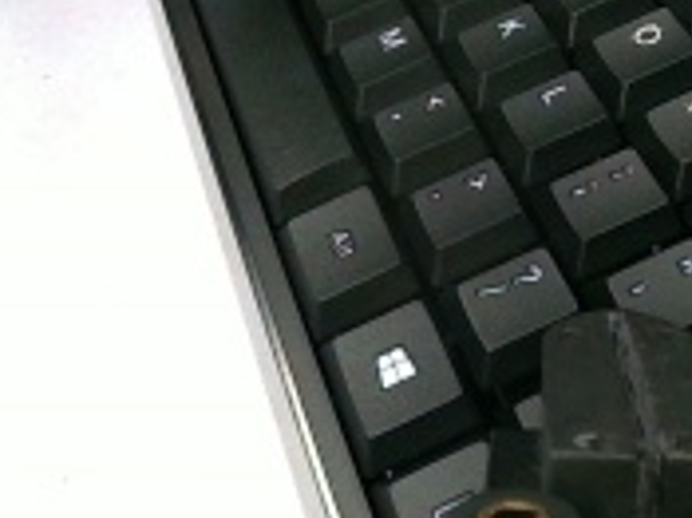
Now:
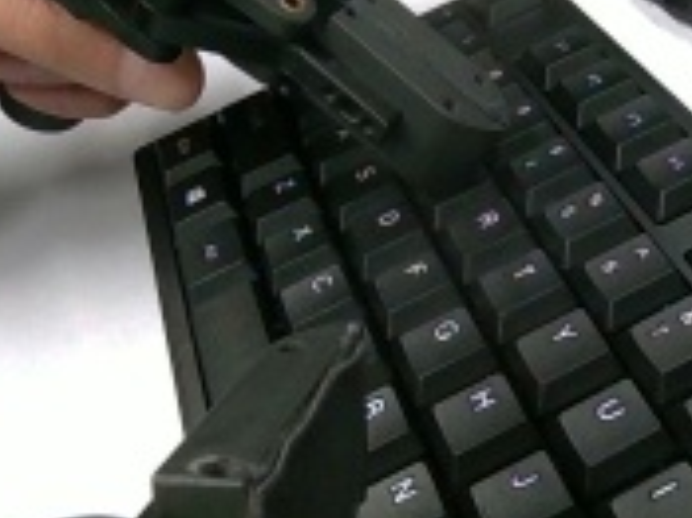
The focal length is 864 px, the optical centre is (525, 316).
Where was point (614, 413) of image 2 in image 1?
out of view
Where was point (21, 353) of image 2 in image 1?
out of view
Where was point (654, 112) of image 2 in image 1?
out of view
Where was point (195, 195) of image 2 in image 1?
out of view
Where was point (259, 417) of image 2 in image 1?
on the gripper
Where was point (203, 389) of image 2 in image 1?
out of view
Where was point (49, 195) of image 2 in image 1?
out of view
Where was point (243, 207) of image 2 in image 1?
out of view
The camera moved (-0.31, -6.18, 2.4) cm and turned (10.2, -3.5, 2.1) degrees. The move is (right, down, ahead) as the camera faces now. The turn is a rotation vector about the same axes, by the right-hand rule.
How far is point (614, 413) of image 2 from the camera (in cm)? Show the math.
Match in image 1: out of view, so can't triangulate
Depth ≈ 14.6 cm
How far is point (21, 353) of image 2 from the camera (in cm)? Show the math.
Match in image 1: out of view, so can't triangulate
Depth ≈ 21.8 cm
